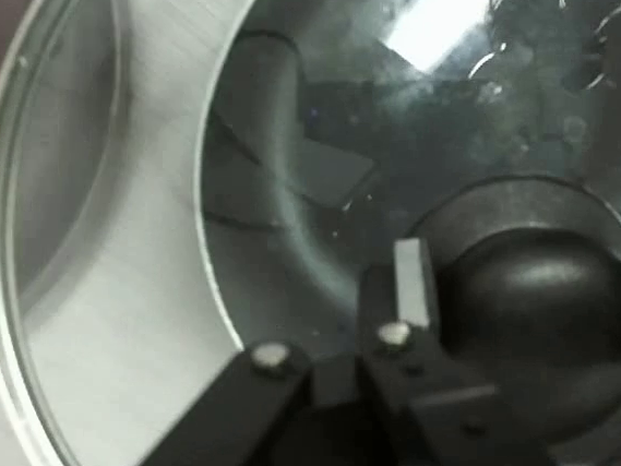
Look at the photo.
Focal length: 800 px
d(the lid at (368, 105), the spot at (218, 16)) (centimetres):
17.1
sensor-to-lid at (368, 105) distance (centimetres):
20.9
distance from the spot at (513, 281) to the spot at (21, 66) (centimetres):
12.7
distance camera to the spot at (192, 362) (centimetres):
40.1
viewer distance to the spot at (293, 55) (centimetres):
20.6
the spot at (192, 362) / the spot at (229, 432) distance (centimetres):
30.2
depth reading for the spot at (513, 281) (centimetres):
15.7
